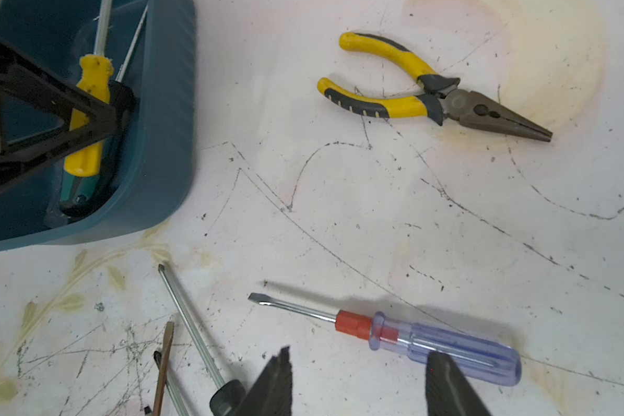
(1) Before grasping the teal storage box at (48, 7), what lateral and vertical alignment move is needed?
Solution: Left 291 millimeters and up 71 millimeters.
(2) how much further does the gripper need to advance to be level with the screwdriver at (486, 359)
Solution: 64 millimeters.
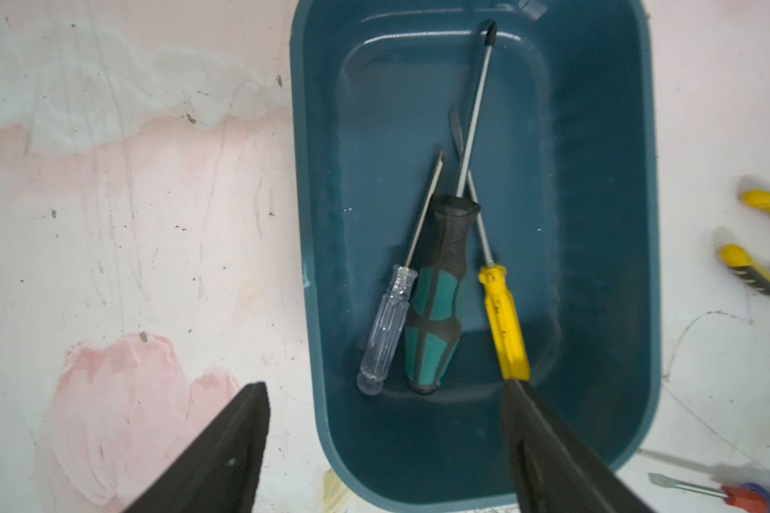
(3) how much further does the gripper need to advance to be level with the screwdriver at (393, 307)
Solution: 95 millimeters.
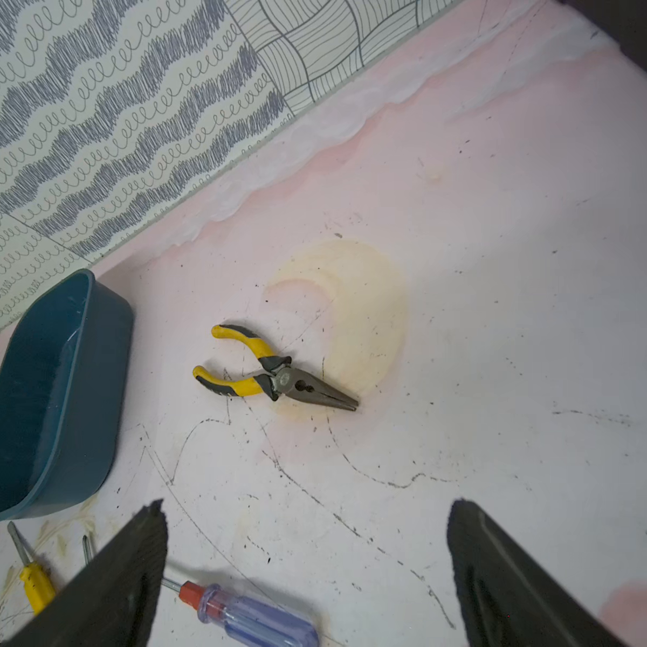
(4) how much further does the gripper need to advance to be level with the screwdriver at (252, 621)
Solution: 55 millimeters.
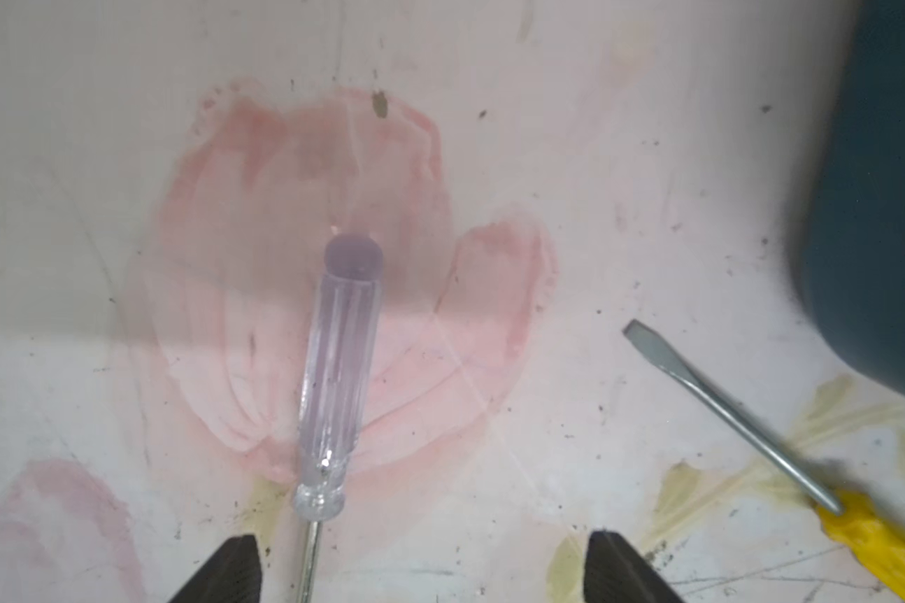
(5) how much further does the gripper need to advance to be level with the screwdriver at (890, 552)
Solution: 37 millimeters.
